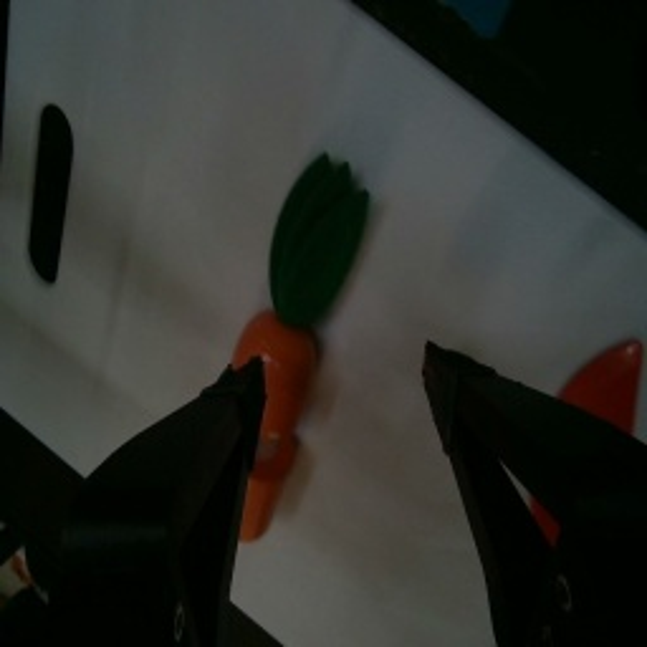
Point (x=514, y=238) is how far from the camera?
About 0.160 m from the camera.

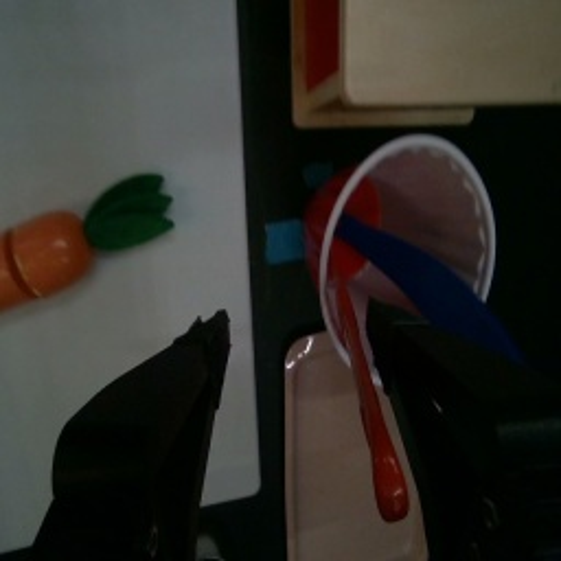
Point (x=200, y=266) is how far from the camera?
About 0.255 m from the camera.

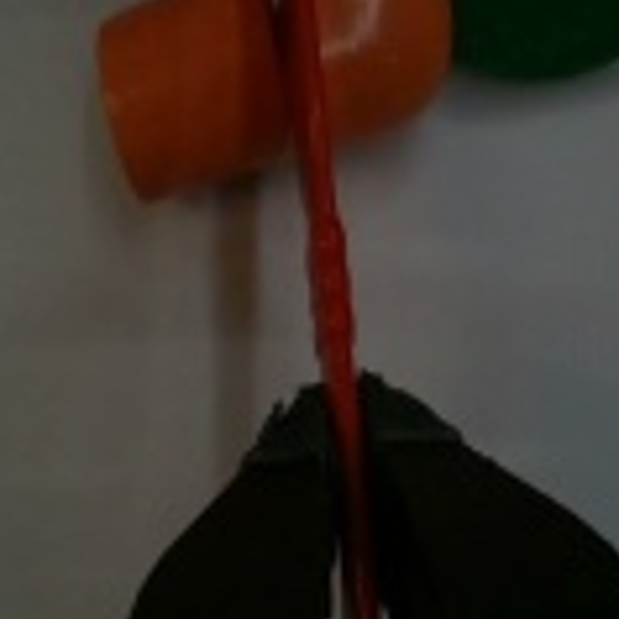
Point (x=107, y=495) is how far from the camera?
About 0.194 m from the camera.

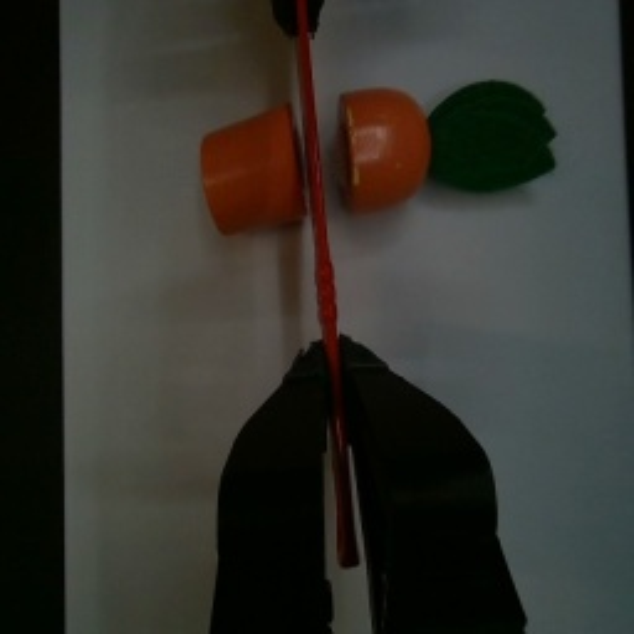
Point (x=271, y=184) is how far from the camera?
About 0.145 m from the camera.

